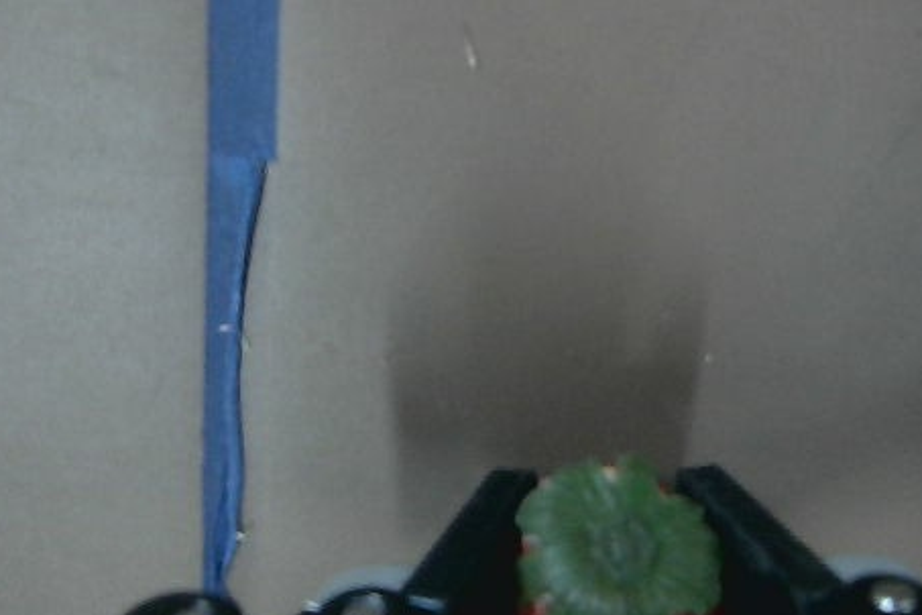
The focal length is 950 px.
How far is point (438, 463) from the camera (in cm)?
15.3
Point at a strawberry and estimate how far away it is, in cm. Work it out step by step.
Location: (617, 554)
Opposite edges: (520, 562), (718, 559)
Apparent size = sqrt((718 - 520)**2 + (562 - 559)**2) = 198 px
Actual size ~ 2.7 cm
Distance from the camera = focal length * actual size / apparent size = 950 * 2.7 / 198 = 13.0 cm
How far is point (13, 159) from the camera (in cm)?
13.9
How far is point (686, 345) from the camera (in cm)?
14.9
